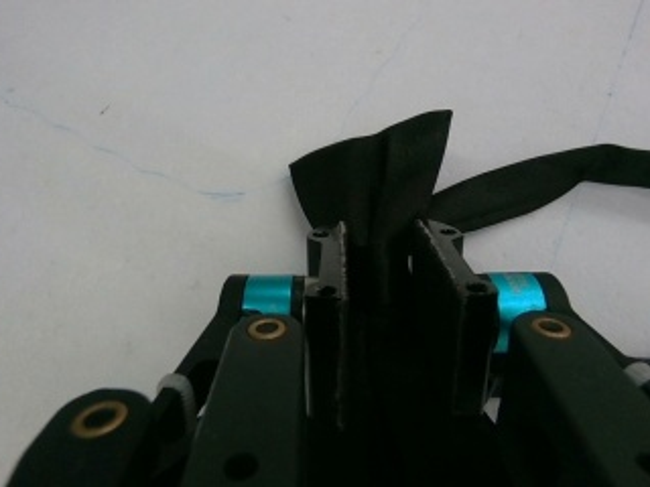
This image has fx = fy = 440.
Q1. is the surface at 464,130 nearer to camera compared to the surface at 177,287
Answer yes or no.
A1. no

Q2. Say the depth of the strap at 577,167.
A2. 112 mm

Q3. Could you work out the distance between the strap at 577,167 and the surface at 271,250?
A3. 83 mm

Q4. The surface at 592,315 and the surface at 193,43: how much farther off is the second one?
A4. 56 mm

